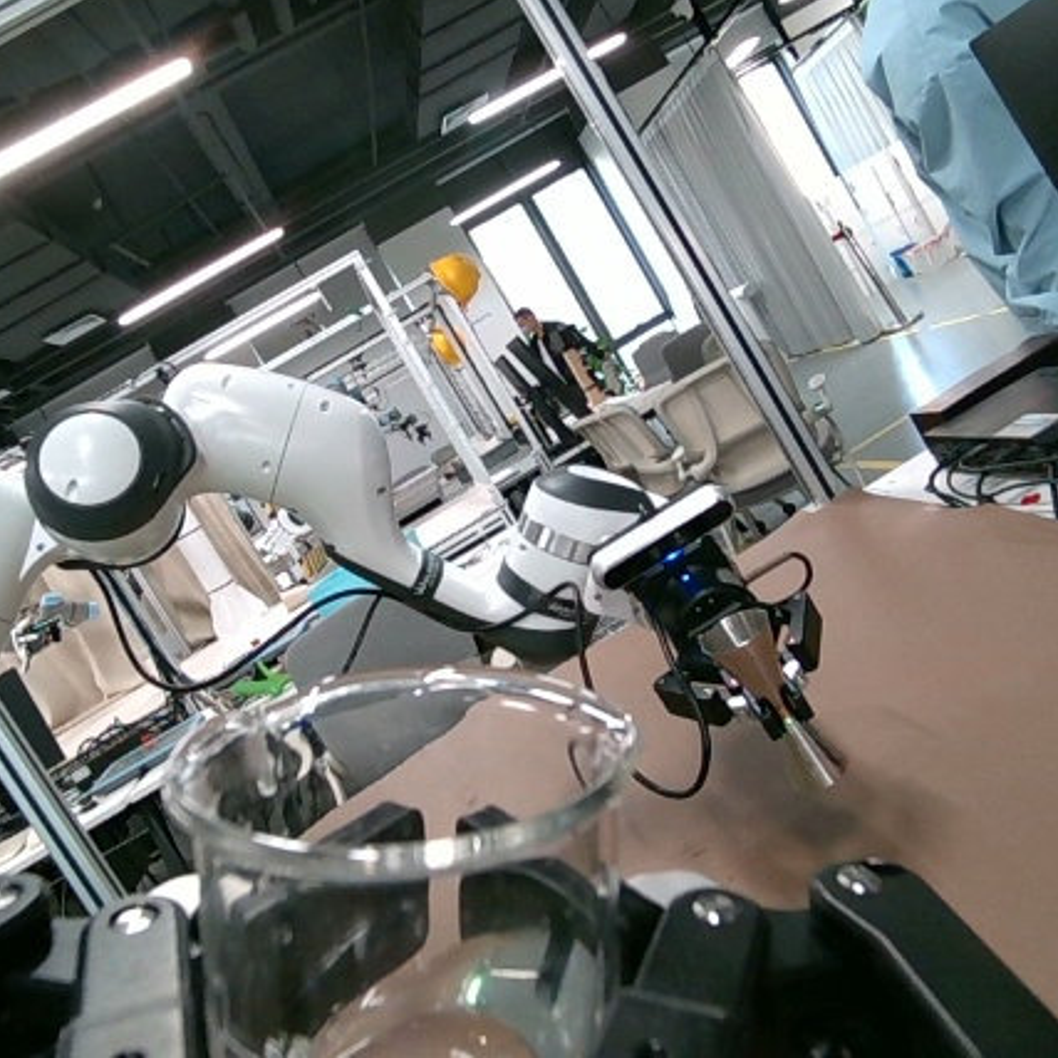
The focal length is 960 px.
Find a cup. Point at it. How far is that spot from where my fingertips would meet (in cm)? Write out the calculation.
Where the fingertips would meet: at (447, 816), depth ≈ 16.4 cm
Cup: at (469, 791), depth ≈ 14.2 cm
Forward = object depth − fingertip depth = 14.2 − 16.4 = -2.2 cm
Right of the fingertips ≈ 0.5 cm
Down from the fingertips ≈ -1.2 cm
Straight-line distance = √(forward² + right² + down²) = √((-2.2)² + 0.5² + (-1.2)²) = 2.6 cm
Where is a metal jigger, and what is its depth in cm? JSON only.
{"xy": [739, 638], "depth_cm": 64.1}
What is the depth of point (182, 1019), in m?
0.094
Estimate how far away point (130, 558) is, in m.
0.758
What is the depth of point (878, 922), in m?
0.102
